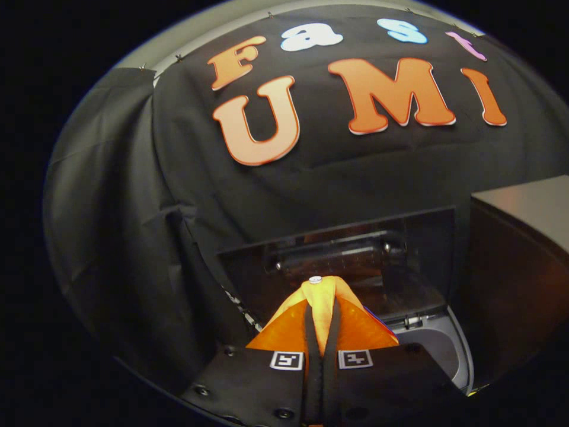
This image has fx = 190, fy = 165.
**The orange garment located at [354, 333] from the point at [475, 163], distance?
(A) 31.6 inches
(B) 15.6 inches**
A

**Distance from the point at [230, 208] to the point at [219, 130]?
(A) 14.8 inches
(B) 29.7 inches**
A

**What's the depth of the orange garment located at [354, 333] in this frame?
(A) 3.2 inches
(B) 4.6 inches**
A

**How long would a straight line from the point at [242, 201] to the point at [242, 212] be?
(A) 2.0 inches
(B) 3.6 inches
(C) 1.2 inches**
A

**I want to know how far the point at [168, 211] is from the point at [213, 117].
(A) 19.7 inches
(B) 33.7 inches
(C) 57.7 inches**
A

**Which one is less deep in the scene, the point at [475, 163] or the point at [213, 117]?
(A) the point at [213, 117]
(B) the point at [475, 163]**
B

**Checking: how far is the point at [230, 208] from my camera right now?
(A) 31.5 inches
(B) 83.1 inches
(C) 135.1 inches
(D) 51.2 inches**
A

